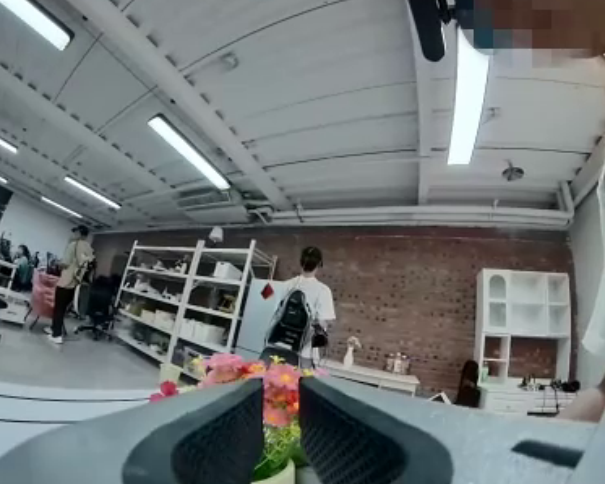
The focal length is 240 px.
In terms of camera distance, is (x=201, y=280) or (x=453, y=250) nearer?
(x=453, y=250)

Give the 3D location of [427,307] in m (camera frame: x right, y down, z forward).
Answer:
(1.492, 0.759, 2.725)

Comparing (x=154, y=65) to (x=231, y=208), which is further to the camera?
(x=231, y=208)

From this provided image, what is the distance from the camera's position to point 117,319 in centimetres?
389.1

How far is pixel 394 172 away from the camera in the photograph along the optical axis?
2.865 m

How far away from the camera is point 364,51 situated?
1.609 metres

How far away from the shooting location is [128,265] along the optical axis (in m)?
4.121

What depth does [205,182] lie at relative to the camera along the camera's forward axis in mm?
3656

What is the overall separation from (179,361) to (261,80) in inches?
138.06

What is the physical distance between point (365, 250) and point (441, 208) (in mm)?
1094

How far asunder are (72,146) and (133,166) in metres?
1.314

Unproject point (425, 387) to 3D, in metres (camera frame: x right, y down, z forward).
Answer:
(1.427, 1.610, 2.389)

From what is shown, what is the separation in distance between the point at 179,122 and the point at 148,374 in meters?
3.283

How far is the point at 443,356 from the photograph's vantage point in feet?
8.050

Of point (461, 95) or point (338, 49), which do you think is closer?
point (461, 95)

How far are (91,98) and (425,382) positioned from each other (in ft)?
16.947

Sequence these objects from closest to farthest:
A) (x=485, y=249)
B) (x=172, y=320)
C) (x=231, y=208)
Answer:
(x=485, y=249)
(x=172, y=320)
(x=231, y=208)

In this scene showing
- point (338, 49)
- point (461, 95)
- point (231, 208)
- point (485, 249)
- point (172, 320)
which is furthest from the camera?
point (231, 208)

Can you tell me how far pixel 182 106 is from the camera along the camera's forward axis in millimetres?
2087

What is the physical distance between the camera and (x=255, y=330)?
107.30 inches

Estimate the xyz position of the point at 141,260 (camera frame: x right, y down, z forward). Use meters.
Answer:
(-3.374, 0.362, 4.530)

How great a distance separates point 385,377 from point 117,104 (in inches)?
165.61

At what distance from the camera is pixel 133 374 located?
244.1 cm
